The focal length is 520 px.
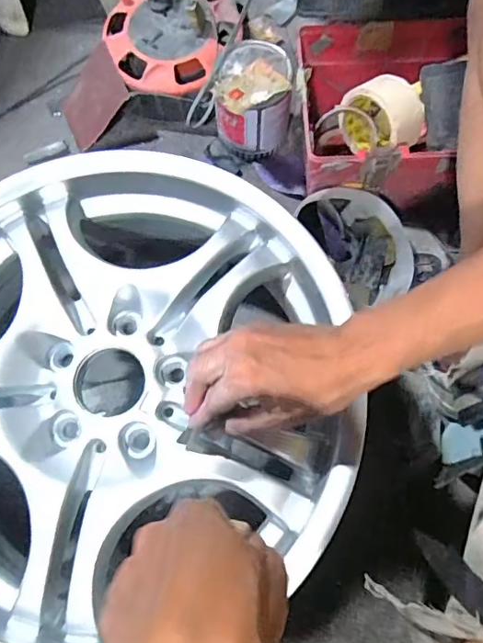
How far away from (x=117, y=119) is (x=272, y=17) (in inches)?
12.07

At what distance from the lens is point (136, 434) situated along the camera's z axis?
0.50 metres

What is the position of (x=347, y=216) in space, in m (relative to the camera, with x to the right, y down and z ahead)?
(0.140, -0.142, 0.682)

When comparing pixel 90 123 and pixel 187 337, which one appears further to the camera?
pixel 90 123

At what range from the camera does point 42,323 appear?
499mm

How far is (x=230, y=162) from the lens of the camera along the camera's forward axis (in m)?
0.73

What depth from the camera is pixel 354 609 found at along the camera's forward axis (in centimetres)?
60.7

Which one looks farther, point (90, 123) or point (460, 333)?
point (90, 123)

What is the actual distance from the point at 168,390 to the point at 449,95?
478 millimetres

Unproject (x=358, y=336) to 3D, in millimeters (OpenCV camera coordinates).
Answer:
(83, 9, 371)

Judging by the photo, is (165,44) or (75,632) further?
(165,44)

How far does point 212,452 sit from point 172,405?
0.217ft

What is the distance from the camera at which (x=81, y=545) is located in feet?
1.51

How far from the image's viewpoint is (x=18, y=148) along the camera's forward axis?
75.0cm

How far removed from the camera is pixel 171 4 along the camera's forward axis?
692 millimetres

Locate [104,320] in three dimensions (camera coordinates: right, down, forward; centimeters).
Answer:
(-13.6, -0.3, 51.0)

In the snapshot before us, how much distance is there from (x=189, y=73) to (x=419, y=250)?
39.6 centimetres

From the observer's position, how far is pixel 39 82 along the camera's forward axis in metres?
0.80

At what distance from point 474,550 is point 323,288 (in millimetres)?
241

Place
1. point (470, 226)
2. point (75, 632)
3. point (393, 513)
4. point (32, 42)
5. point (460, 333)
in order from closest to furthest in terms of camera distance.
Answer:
1. point (460, 333)
2. point (75, 632)
3. point (470, 226)
4. point (393, 513)
5. point (32, 42)

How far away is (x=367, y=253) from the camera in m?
0.68

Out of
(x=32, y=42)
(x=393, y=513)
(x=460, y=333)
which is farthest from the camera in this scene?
(x=32, y=42)

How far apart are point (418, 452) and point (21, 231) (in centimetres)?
51.3
